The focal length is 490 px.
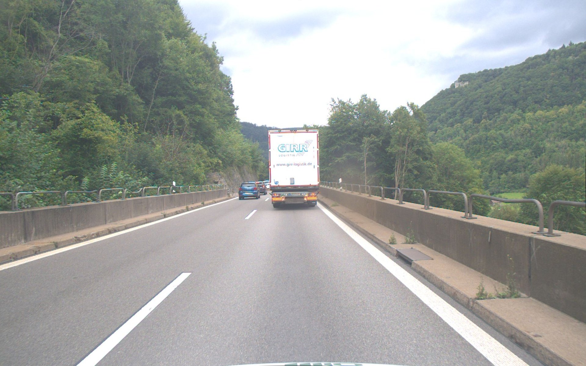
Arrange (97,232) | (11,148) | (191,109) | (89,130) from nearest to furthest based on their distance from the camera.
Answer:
(97,232)
(11,148)
(89,130)
(191,109)

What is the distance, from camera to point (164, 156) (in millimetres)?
44962

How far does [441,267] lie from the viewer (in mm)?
7806

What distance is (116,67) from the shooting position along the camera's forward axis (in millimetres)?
46436

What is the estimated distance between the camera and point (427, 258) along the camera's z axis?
345 inches

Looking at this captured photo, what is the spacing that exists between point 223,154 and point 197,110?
5.89 meters

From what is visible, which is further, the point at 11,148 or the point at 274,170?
the point at 274,170

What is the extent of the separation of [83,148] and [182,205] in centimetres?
1201

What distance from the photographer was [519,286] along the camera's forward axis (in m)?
5.85

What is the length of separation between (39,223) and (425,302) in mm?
9797

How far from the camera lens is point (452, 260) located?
840cm

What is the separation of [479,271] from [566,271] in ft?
7.50

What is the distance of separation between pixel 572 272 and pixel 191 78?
180 feet

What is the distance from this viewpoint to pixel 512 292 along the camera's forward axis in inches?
236

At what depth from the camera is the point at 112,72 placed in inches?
1806

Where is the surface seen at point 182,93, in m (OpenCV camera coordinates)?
(-12.30, -8.79, 52.28)

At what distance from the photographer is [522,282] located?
6123mm

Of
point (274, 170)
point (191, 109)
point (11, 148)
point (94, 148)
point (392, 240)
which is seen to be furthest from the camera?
point (191, 109)

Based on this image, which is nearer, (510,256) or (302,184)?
(510,256)

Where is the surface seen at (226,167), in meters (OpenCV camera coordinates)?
(-8.68, -1.46, 60.27)

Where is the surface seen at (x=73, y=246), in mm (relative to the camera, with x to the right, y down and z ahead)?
(-5302, 1495, 11623)

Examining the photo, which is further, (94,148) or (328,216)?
(94,148)

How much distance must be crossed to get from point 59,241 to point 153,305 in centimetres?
679
